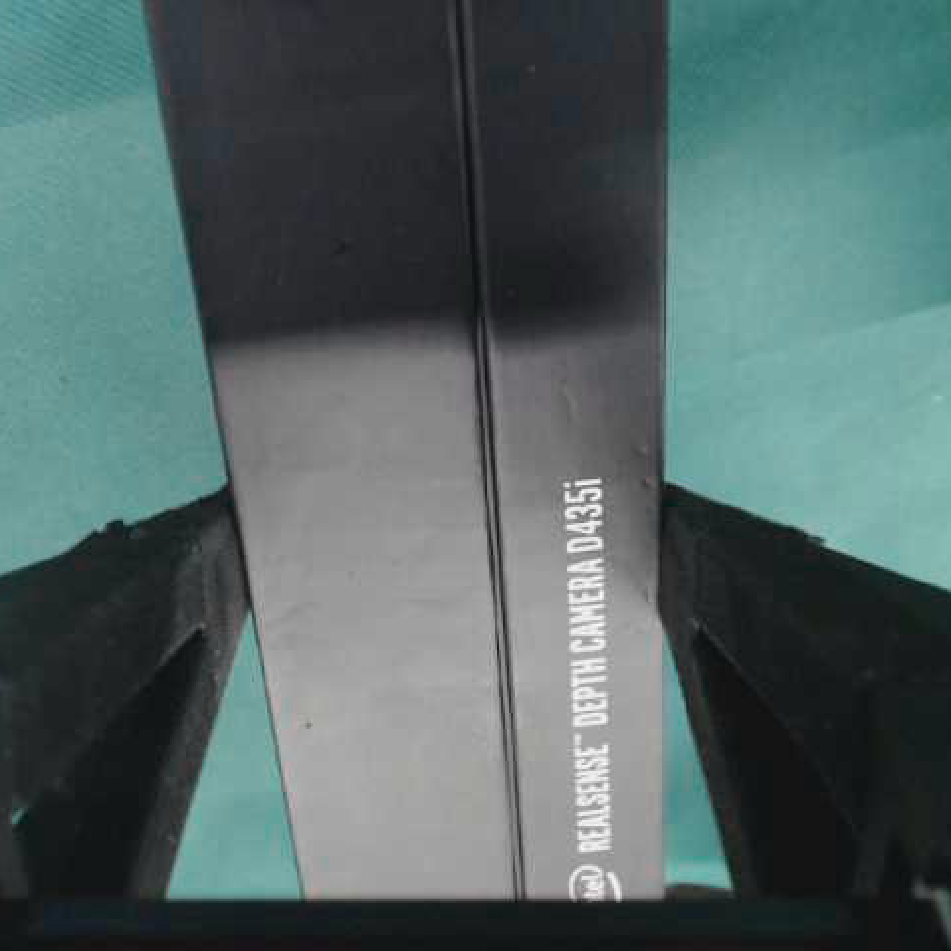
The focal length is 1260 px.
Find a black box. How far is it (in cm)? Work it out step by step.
Position in the image: (419, 597)
Opposite edges: (224, 450), (662, 450)
Size in pixels = 662 − 224 = 438 px
True size ≈ 5.0 cm
Distance from the camera = focal length × true size / size in pixels = 1260 × 5.0 / 438 = 14.4 cm
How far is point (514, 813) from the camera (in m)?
0.166
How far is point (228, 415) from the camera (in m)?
0.142
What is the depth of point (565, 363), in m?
0.141
